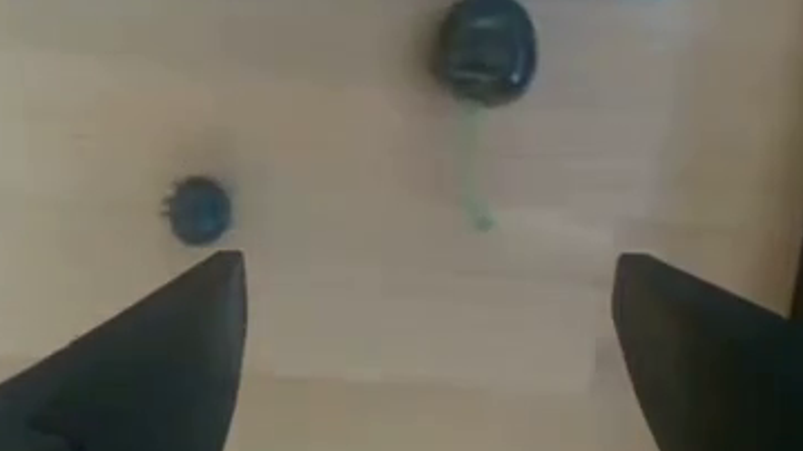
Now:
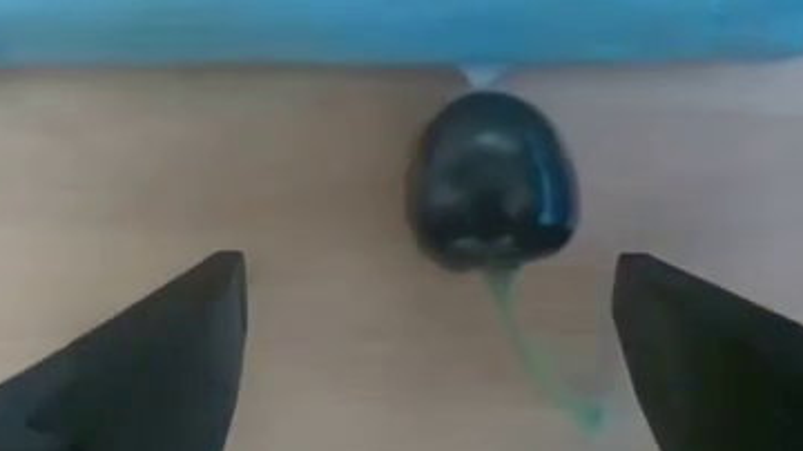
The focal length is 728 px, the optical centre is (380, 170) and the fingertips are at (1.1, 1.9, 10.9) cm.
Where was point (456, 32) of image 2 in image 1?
out of view
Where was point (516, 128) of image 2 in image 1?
[505, 16]
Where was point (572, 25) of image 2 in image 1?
out of view
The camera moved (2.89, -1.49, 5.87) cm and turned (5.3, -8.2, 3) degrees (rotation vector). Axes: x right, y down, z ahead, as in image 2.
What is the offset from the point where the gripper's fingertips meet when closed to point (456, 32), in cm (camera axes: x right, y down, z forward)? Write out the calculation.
In image 1: out of view, so can't triangulate
Depth ≈ 10.4 cm
Right of the camera = (x - centre x) × depth / focal length = (456 - 380) × 10.4 / 728 = 1.1 cm
Down from the camera = (y - centre y) × depth / focal length = (32 - 170) × 10.4 / 728 = -2.0 cm
From the fingertips = (right, down, depth) - fingertips = (1.1, -2.0, 10.4) - (1.1, 1.9, 10.9) = (0.0, -3.9, -0.5) cm
Between the fingers? no
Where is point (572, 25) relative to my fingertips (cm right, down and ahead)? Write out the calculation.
In image 1: out of view, so can't triangulate
Depth ≈ 10.3 cm
Right of the camera = (x - centre x) × depth / focal length = (572 - 380) × 10.3 / 728 = 2.7 cm
Down from the camera = (y - centre y) × depth / focal length = (25 - 170) × 10.3 / 728 = -2.1 cm
From the fingertips = (right, down, depth) - fingertips = (2.7, -2.1, 10.3) - (1.1, 1.9, 10.9) = (1.6, -4.0, -0.6) cm
Between the fingers? no
